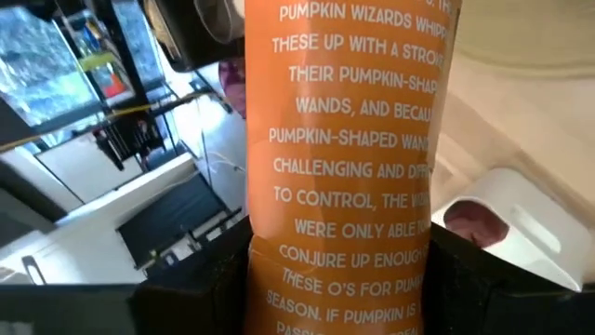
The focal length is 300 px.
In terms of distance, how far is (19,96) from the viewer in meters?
2.660

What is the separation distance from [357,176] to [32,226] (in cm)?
466.0

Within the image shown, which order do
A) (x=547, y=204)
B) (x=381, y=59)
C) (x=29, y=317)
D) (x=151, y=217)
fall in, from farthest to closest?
(x=151, y=217), (x=547, y=204), (x=381, y=59), (x=29, y=317)

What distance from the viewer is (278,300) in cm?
7.0

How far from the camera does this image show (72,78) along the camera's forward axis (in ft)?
9.302

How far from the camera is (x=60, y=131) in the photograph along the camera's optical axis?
119.82 inches

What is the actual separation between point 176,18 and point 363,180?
532 mm

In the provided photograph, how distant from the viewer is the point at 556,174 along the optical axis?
323 millimetres

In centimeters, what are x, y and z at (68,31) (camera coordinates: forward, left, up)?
(213.3, 166.4, 99.9)

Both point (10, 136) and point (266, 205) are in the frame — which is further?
point (10, 136)

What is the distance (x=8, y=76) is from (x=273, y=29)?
356.0 centimetres

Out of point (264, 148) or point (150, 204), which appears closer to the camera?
point (264, 148)

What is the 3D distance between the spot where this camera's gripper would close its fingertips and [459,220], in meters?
0.315

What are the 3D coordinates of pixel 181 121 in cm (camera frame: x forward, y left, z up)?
(398.9, 157.6, 65.3)

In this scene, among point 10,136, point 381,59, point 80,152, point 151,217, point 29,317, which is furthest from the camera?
point 151,217

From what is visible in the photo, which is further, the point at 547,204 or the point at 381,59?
the point at 547,204

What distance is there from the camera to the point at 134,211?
4.002 m

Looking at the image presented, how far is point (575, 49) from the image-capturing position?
0.850ft

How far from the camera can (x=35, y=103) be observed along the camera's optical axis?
2777 mm

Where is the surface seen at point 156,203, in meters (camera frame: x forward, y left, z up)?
(4.099, 1.966, -0.448)

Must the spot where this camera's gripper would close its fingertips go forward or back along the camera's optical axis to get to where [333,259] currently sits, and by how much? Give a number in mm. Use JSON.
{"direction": "back", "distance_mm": 43}

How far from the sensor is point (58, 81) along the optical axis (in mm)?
2779

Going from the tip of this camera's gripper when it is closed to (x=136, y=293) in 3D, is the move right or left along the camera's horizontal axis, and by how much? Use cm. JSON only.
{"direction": "left", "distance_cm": 3.0}

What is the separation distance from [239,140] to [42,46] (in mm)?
1831

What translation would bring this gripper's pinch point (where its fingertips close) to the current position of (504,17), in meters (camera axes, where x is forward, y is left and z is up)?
(0.174, -0.185, 0.165)

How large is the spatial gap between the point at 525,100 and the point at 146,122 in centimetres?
235.6

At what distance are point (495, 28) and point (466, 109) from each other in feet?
0.311
